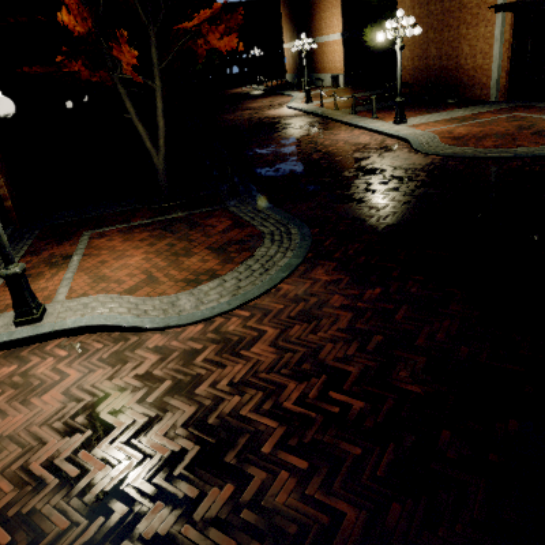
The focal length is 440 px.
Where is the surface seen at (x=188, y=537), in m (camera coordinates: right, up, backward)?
(-0.65, -1.99, -3.38)

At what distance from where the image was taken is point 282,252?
7.59 m

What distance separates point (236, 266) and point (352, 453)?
4.01m

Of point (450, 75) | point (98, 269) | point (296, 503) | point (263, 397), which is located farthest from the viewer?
point (450, 75)

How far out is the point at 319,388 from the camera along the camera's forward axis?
15.3 feet

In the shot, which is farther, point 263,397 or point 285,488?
point 263,397

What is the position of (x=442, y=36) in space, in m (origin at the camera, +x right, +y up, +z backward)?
(7.49, 10.59, -19.64)

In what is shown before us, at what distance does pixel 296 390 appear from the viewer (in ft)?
15.3

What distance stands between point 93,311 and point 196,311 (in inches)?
62.1

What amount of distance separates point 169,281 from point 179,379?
2465mm

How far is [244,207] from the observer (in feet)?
31.7

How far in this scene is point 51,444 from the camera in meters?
4.27

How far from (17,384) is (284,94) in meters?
31.6

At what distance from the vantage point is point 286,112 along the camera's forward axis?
2388 cm

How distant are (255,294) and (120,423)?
8.62ft

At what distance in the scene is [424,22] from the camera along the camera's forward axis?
2057 centimetres

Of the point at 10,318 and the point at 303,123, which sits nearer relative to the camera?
the point at 10,318

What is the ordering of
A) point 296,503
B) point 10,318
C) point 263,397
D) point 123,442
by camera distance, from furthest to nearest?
1. point 10,318
2. point 263,397
3. point 123,442
4. point 296,503

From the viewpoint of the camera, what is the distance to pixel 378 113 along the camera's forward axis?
61.3 feet

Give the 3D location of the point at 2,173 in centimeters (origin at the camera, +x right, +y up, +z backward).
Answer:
(-662, 242, -993)

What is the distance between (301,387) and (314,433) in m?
0.61

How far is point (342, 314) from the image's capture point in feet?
19.1

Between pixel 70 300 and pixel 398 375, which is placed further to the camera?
pixel 70 300
